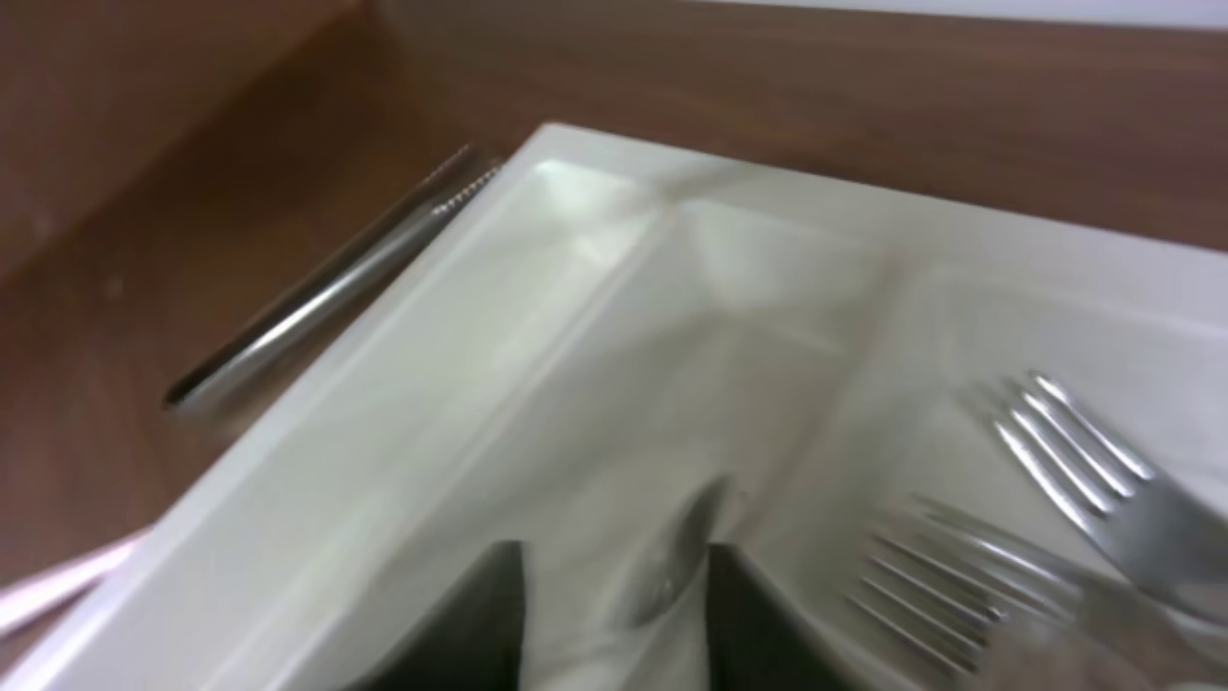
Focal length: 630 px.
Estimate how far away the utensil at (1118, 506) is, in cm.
16.2
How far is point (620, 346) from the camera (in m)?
0.214
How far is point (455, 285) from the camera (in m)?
0.256
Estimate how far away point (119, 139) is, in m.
0.628
